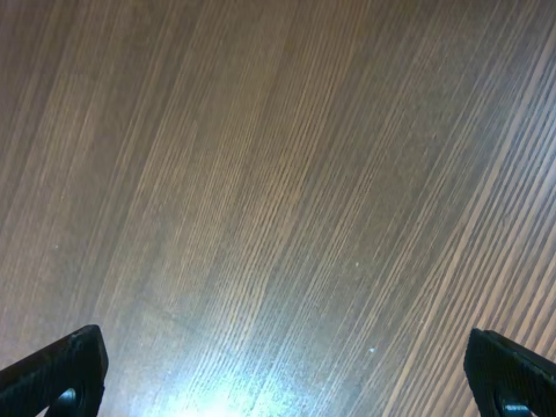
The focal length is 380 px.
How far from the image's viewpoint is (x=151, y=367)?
342 mm

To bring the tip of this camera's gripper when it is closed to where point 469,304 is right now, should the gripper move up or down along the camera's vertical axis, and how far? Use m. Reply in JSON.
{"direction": "down", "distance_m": 0.034}

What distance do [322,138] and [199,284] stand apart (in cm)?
15.9

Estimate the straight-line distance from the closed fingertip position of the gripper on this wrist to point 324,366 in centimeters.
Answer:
22.3

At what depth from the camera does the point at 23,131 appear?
1.209 feet

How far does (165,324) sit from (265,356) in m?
0.095

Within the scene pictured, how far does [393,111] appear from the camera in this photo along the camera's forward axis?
10.71 inches

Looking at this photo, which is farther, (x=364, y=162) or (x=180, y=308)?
(x=180, y=308)

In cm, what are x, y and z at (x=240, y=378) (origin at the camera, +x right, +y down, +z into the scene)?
(-3.1, 14.3, 31.7)

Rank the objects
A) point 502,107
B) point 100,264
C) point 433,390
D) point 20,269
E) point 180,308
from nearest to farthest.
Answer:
point 502,107 → point 433,390 → point 180,308 → point 100,264 → point 20,269

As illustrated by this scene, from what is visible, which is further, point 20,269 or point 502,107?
point 20,269

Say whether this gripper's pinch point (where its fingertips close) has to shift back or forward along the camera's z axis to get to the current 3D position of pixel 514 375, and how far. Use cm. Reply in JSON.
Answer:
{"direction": "back", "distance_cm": 2.1}

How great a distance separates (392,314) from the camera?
0.279 meters

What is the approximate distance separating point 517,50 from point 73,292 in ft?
1.375

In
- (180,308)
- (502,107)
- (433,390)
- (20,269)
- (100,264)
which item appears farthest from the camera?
(20,269)

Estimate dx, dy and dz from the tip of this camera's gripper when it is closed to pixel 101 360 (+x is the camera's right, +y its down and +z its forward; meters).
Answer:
(-0.048, 0.003, 0.000)

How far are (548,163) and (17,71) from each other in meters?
0.459

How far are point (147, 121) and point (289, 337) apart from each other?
219 millimetres

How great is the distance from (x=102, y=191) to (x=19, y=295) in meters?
0.145

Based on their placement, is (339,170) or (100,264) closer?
(339,170)

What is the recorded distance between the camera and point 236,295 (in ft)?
1.030

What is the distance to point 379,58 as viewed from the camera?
0.896 feet

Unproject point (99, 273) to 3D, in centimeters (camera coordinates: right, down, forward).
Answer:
(-16.4, 6.0, 35.3)

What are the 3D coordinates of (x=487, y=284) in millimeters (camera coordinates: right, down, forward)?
(149, 54, 259)

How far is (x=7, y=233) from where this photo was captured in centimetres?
38.2

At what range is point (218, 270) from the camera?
0.318 metres

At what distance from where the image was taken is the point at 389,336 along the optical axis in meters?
0.280
